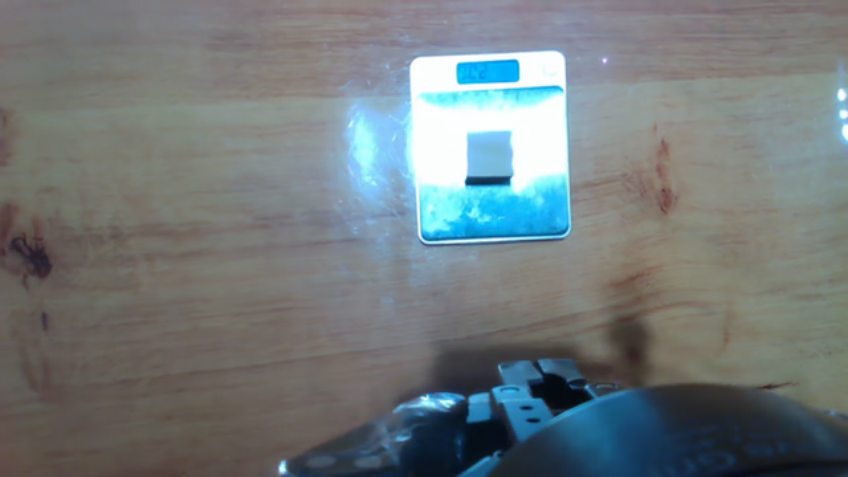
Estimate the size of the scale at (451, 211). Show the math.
Physical size ≈ 12.8 cm
Edges: (484, 55), (493, 241)
Apparent size = √((493 − 484)² + (241 − 55)²) = 186 px
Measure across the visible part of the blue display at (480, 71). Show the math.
Physical size ≈ 4.3 cm
Edges: (456, 73), (519, 70)
Apparent size = √((519 − 456)² + (73 − 70)²) = 63 px
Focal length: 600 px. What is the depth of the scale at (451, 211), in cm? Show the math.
Depth = focal length × physical size / apparent size = 600 × 12.8 / 186 = 41.3 cm
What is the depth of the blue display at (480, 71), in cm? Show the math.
Depth = focal length × physical size / apparent size = 600 × 4.3 / 63 = 41.0 cm
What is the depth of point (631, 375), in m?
0.423
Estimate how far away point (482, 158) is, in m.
0.381
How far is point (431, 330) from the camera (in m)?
0.423
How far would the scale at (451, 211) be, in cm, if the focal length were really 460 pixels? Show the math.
Depth = focal length × physical size / apparent size = 460 × 12.8 / 186 = 31.7 cm
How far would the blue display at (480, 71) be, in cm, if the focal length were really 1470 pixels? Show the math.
Depth = focal length × physical size / apparent size = 1470 × 4.3 / 63 = 100.3 cm
